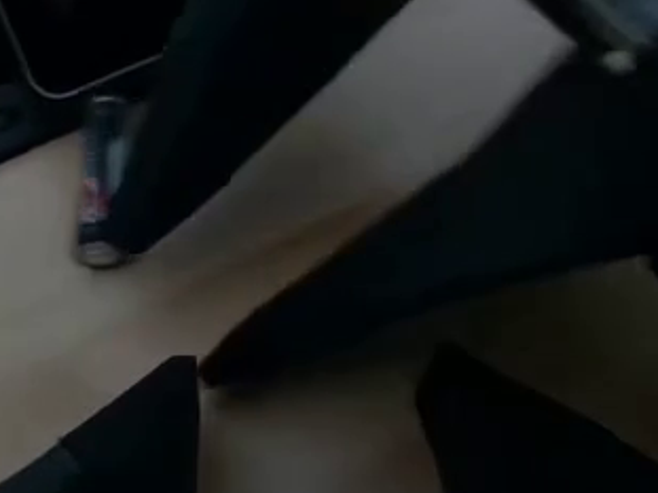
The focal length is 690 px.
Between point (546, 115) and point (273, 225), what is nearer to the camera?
point (546, 115)

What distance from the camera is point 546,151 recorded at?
0.093 metres

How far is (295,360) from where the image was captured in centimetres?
11.4

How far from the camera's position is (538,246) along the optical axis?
0.304 feet

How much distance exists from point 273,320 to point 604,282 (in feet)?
0.201

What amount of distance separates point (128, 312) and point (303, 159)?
4.9 cm

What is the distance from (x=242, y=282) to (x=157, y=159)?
0.028 meters

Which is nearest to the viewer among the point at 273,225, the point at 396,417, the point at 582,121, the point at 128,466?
the point at 128,466

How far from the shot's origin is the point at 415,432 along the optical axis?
11.2cm

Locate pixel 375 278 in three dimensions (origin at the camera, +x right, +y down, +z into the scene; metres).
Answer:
(0.006, 0.005, 0.103)

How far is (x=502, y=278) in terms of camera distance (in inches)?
3.80

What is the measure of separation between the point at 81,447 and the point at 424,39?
0.129 meters

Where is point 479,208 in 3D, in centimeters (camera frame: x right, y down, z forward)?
(2.0, -0.5, 9.6)

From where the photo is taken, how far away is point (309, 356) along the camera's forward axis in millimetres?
113

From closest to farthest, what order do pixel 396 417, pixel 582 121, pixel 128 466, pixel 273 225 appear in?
pixel 128 466
pixel 582 121
pixel 396 417
pixel 273 225

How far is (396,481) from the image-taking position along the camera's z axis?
0.108 metres

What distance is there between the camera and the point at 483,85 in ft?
0.516

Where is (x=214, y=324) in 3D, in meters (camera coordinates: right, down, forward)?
(-0.021, 0.014, 0.122)

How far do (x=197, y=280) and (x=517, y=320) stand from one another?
5.8cm

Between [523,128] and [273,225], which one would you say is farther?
[273,225]

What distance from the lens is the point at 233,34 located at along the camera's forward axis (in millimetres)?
109

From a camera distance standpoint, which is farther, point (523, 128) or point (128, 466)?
point (523, 128)

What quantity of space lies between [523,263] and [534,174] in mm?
12
